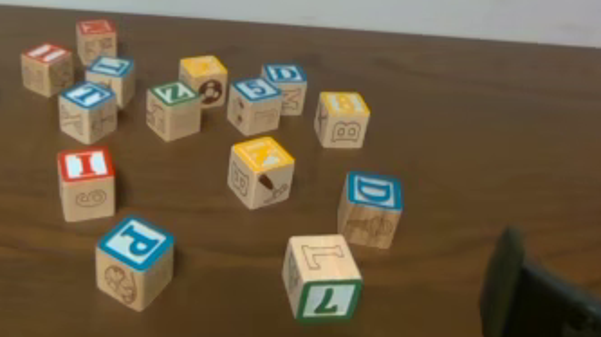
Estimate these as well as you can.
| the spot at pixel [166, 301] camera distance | 12 in. |
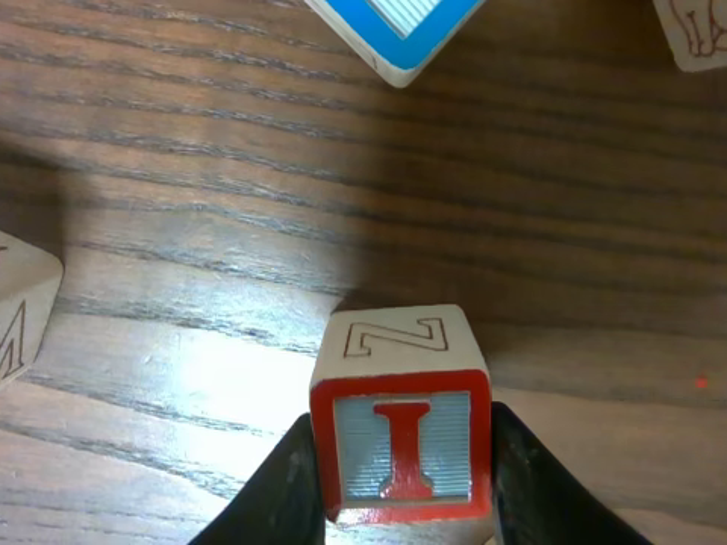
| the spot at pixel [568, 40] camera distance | 4 in. |
